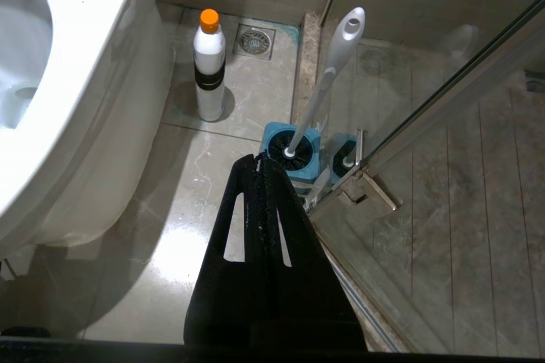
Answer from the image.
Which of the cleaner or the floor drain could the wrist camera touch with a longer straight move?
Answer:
the floor drain
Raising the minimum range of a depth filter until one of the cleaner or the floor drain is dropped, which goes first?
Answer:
the cleaner
